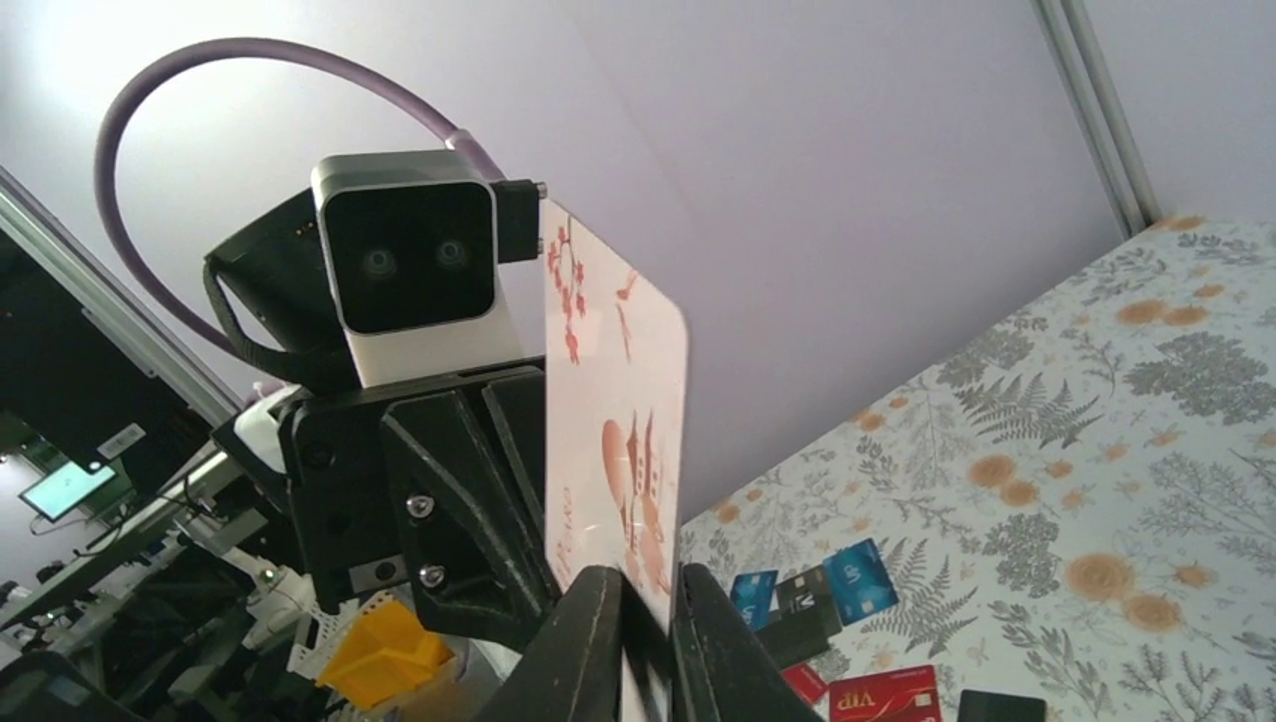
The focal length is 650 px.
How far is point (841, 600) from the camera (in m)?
0.585
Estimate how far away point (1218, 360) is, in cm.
54.9
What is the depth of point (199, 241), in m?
0.698
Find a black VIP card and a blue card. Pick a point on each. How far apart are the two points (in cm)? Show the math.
Black VIP card: pixel (804, 593), depth ≈ 61.7 cm
Blue card: pixel (865, 594), depth ≈ 57.4 cm
Difference across the image ≈ 4.6 cm
Depth difference = 61.7 - 57.4 = 4.3 cm
Distance = sqrt(difference across the image^2 + depth difference^2) = sqrt(4.6^2 + 4.3^2) = 6.3 cm
